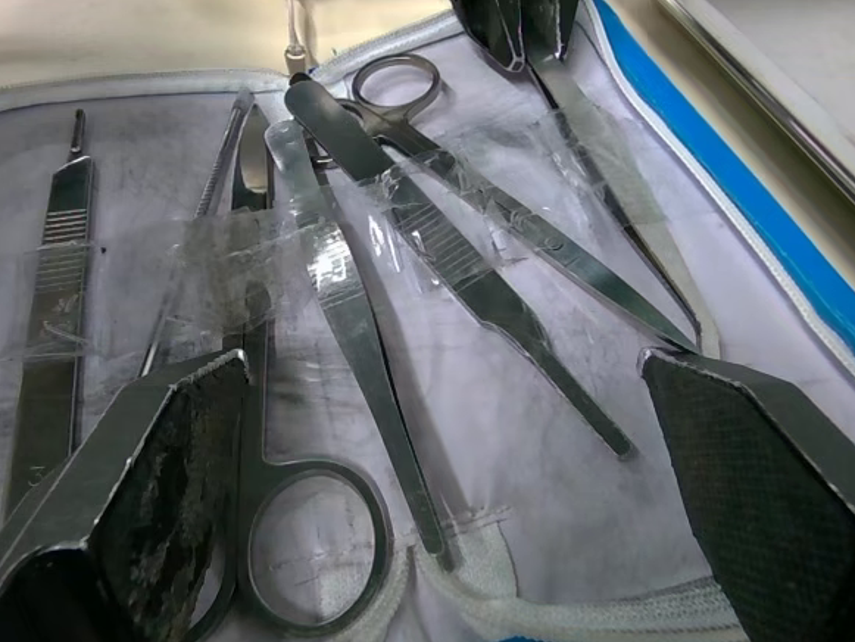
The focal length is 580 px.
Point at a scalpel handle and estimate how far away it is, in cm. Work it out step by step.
Location: (58, 280)
Edge pixels: (31, 311), (84, 318)
Apparent size = sqrt((84 - 31)^2 + (318 - 311)^2) = 53 px
Physical size: about 1.1 cm
Distance from the camera = focal length * physical size / apparent size = 580 * 1.1 / 53 = 12.0 cm
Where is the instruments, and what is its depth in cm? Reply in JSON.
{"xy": [359, 324], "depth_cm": 11.7}
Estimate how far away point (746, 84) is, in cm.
14.2
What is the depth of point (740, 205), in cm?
12.5
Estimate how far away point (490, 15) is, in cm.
16.2
